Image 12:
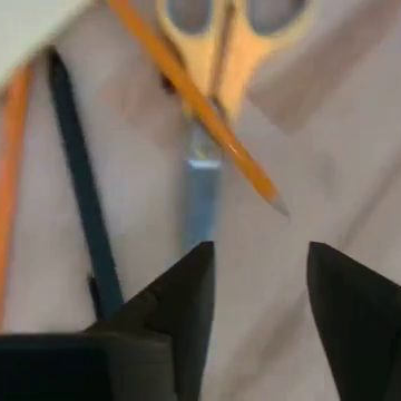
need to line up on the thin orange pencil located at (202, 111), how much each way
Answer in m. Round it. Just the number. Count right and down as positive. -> [-0.03, -0.03]
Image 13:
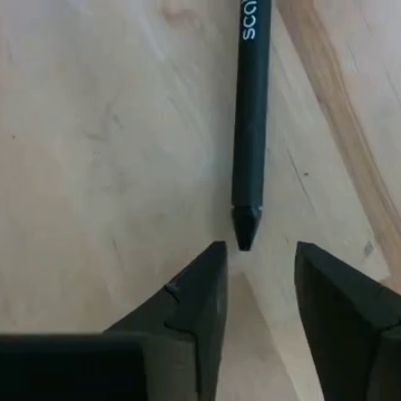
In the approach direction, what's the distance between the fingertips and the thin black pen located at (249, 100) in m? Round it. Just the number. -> 0.02
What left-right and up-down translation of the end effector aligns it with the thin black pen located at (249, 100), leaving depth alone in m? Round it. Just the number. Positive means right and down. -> [-0.01, -0.05]
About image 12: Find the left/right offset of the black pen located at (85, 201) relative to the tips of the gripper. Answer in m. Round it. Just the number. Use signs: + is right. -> -0.08
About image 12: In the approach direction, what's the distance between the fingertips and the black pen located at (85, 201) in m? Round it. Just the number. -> 0.06
